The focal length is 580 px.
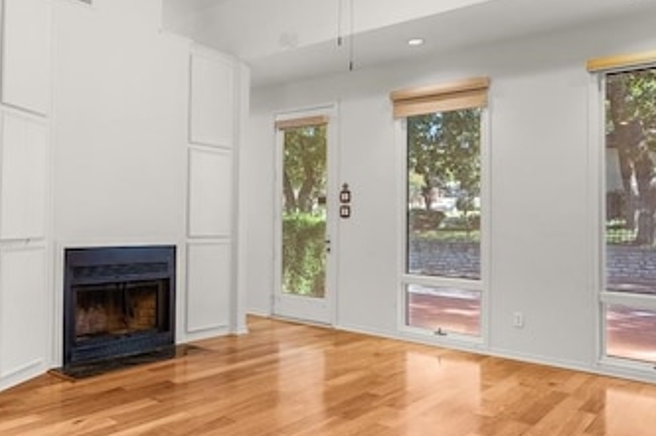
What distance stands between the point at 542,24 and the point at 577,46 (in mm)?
331

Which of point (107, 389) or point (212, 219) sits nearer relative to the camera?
point (107, 389)

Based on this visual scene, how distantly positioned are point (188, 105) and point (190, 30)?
123cm

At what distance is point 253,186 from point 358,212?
1512 mm

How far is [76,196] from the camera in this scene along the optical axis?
13.7 ft

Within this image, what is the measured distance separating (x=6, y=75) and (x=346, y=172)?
331 centimetres

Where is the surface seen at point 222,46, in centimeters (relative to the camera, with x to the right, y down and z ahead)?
(-106, -170, 563)

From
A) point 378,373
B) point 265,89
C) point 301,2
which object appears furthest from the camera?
point 265,89

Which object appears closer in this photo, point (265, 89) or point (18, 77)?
point (18, 77)

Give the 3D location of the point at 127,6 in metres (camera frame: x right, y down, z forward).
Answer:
(-1.61, -1.69, 4.49)

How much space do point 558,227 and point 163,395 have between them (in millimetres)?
3219

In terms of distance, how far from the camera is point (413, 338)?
5476 millimetres

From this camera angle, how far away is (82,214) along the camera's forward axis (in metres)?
4.22

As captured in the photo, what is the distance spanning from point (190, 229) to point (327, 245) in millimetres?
1602

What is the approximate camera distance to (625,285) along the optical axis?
4.52 m

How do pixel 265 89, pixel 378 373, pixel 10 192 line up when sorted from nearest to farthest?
pixel 10 192 < pixel 378 373 < pixel 265 89

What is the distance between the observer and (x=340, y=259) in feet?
19.6

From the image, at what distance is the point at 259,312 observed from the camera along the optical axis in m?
6.68

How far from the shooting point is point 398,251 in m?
5.57

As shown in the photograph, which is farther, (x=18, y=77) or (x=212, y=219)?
(x=212, y=219)

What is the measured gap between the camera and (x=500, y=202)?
5.01 metres

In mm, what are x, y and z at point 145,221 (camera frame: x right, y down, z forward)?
(-1517, 31, 4678)

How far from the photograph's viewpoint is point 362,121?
5.82m
